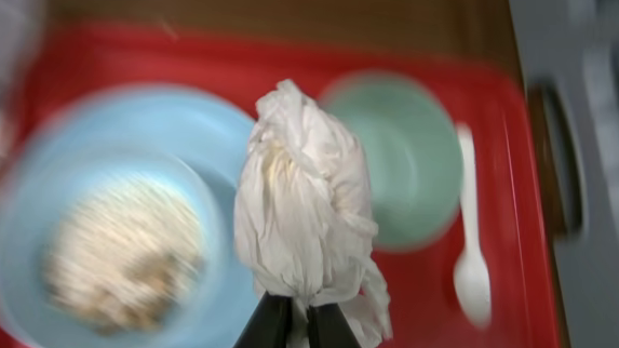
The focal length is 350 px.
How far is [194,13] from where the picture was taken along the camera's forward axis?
0.270 metres

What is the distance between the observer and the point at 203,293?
0.229m

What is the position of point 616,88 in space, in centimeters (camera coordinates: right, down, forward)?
(23.8, -6.7, 27.5)

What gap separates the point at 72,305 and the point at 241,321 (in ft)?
0.325

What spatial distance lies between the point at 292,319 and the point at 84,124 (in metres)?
0.205

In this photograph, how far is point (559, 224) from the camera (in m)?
0.319

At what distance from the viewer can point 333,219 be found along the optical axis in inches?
3.39

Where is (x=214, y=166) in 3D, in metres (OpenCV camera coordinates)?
(-0.068, -0.005, 0.249)

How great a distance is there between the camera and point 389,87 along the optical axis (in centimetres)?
25.6

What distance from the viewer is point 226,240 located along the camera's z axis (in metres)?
0.244

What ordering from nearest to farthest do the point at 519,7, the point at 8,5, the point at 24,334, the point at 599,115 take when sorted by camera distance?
the point at 24,334 → the point at 8,5 → the point at 599,115 → the point at 519,7

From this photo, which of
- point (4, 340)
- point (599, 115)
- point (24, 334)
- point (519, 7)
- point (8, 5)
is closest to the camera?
point (24, 334)

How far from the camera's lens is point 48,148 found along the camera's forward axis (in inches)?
8.30

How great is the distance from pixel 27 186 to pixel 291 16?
0.734ft

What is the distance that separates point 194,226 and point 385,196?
14.6 cm

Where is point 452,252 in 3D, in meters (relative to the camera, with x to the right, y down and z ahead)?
(0.117, 0.064, 0.290)

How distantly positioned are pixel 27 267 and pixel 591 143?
1.358 feet

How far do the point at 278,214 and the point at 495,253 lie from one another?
27.6 cm

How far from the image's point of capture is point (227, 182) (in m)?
0.250

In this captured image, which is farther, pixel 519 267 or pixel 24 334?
pixel 519 267

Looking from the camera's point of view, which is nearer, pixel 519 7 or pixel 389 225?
pixel 389 225

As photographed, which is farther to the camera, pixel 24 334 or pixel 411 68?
pixel 411 68

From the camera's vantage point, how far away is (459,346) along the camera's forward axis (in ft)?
0.914
